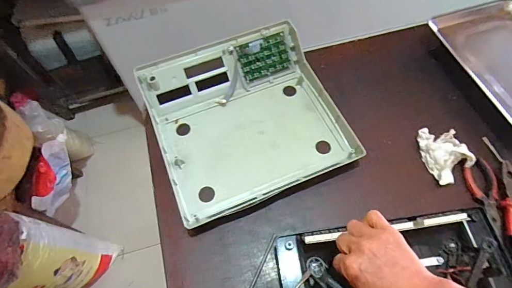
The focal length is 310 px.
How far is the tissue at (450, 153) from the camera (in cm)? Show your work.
Edge pixels: (417, 132), (454, 179)
Actual size across the line of sight ~ 11.0 cm
Apparent size = sqrt((454 - 417)**2 + (179 - 132)**2) = 60 px
Distance from the camera = focal length * actual size / apparent size = 310 * 11.0 / 60 = 56.8 cm
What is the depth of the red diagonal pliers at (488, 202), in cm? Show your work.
Edge pixels: (462, 166), (511, 246)
Actual size across the line of sight ~ 16.5 cm
Apparent size = sqrt((511 - 462)**2 + (246 - 166)**2) = 94 px
Distance from the camera = focal length * actual size / apparent size = 310 * 16.5 / 94 = 54.4 cm
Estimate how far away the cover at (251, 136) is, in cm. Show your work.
Edge pixels: (178, 207), (363, 146)
Actual size across the line of sight ~ 38.1 cm
Apparent size = sqrt((363 - 178)**2 + (207 - 146)**2) = 195 px
Distance from the camera = focal length * actual size / apparent size = 310 * 38.1 / 195 = 60.6 cm
